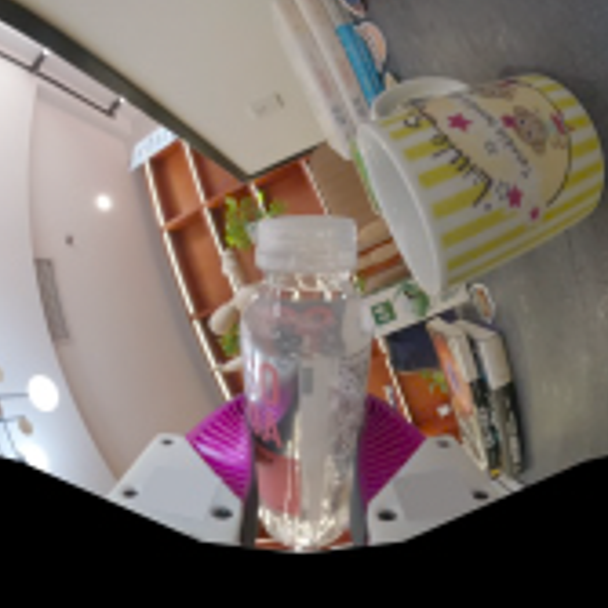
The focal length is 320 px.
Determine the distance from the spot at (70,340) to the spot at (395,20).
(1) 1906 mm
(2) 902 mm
(1) 1906 mm
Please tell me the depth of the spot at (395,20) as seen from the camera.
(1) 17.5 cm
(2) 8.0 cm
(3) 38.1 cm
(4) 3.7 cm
(1) 17.5 cm
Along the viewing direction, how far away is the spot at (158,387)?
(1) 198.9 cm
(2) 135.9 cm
(1) 198.9 cm
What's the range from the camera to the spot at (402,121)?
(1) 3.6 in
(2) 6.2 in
(1) 3.6 in
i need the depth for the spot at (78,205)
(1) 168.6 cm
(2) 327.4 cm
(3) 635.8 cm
(1) 168.6 cm
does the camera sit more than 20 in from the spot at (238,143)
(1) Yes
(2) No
(1) Yes
